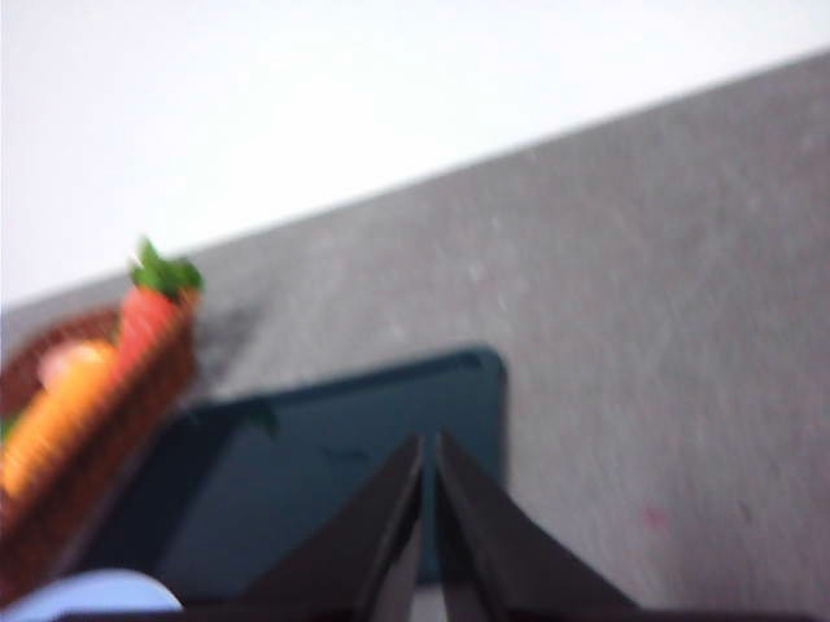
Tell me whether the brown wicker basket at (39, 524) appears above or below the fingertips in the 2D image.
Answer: Below
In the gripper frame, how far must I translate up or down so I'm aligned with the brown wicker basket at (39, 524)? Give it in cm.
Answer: Down 18.1 cm
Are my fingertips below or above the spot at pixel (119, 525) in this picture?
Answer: Above
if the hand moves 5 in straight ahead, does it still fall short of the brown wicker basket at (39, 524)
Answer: Yes
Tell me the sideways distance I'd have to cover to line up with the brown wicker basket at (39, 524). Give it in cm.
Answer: Left 23.7 cm
